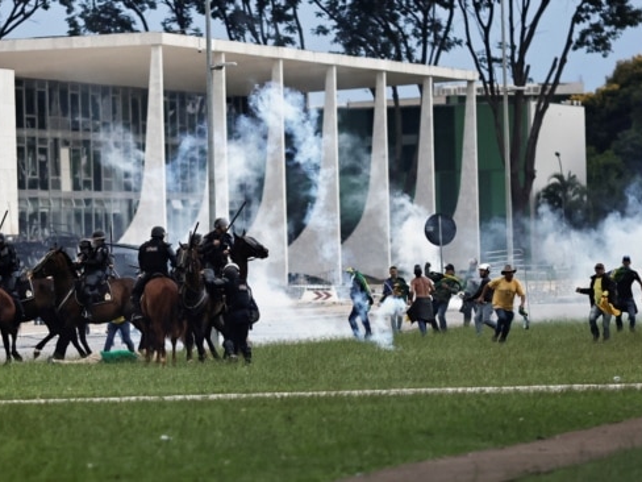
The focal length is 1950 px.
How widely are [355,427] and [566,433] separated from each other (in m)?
1.99

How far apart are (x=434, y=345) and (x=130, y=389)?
42.4ft

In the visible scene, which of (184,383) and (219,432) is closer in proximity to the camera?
(219,432)

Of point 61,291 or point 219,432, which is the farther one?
point 61,291

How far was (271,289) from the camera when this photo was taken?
7238cm

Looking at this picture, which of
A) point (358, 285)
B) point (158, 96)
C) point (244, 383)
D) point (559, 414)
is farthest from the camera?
point (158, 96)

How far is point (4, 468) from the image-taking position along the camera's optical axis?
15.7 meters

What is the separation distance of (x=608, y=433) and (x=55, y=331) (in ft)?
57.2

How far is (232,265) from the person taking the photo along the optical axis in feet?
98.9

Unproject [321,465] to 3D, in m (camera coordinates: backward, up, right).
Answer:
(-15.60, -1.80, 0.01)

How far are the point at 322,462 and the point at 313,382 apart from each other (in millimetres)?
9798

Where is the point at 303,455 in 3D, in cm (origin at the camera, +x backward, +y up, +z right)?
(-1631, -179, -15)

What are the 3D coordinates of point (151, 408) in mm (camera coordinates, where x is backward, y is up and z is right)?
(-20771, -1787, -1801)

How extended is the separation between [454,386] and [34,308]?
37.1 feet

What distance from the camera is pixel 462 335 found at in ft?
138

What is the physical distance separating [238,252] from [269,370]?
2920 mm

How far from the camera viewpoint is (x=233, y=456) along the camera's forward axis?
1624cm

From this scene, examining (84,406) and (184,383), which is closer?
(84,406)

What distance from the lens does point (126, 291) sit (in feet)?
111

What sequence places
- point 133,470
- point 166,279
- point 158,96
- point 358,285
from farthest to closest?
point 158,96 > point 358,285 > point 166,279 > point 133,470

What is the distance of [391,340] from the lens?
128 feet

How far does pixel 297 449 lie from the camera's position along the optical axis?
1667cm

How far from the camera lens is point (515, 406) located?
67.4 ft
